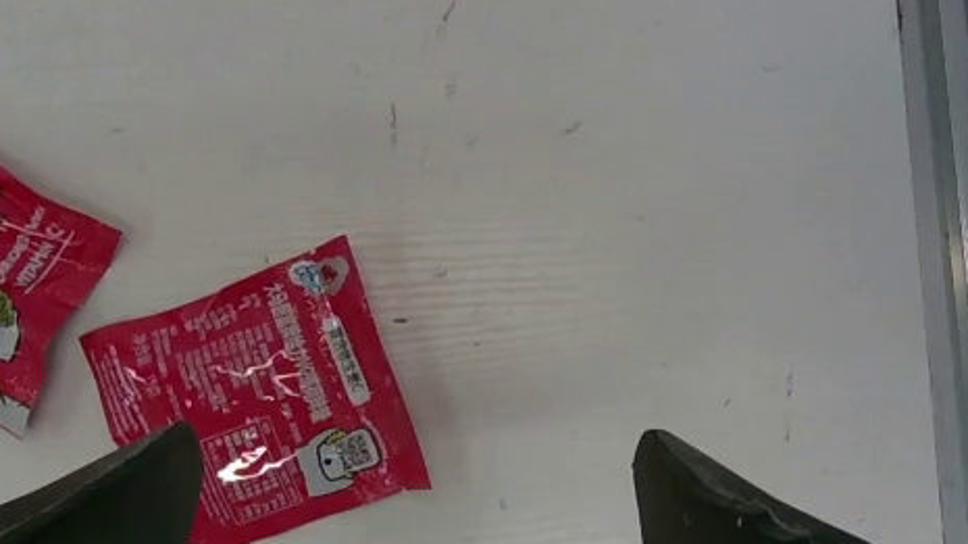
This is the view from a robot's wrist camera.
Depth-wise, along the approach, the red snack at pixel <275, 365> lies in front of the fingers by 93 mm.
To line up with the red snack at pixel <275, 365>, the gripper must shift left.
